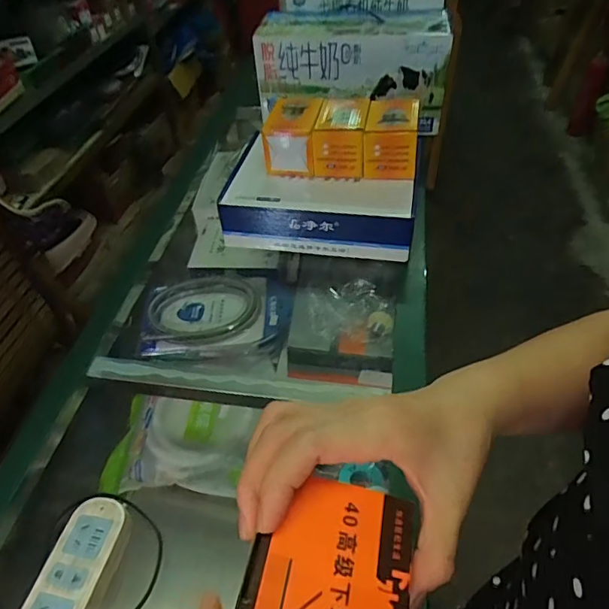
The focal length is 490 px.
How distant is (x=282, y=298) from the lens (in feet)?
2.659

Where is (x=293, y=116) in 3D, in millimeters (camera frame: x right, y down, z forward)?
(-16, -283, 732)

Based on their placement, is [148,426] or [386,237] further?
[148,426]

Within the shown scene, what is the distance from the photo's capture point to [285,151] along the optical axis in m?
0.728

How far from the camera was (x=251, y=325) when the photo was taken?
809 mm

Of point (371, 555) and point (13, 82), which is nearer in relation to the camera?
point (371, 555)

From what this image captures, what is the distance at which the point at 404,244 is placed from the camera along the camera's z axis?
0.675 meters

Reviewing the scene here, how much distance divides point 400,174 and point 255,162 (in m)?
0.214

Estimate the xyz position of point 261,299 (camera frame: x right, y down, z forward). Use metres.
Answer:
(-0.075, -0.008, 0.841)

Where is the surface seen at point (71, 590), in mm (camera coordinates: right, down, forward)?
(-191, 235, 400)

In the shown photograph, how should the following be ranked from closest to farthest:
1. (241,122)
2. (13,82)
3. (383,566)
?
(383,566)
(241,122)
(13,82)

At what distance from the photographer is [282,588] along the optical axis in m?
0.199

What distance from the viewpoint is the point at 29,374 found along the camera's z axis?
4.373 feet

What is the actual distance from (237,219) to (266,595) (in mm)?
586

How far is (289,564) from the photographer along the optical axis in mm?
204

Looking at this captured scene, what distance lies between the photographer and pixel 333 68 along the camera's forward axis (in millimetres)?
908

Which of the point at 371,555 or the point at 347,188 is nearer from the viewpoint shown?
the point at 371,555

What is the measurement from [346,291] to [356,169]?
182 mm

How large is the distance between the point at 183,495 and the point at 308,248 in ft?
1.388

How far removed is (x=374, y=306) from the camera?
0.757 meters

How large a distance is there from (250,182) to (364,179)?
16.6 centimetres

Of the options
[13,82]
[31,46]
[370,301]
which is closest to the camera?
[370,301]

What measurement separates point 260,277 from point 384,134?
0.339 m
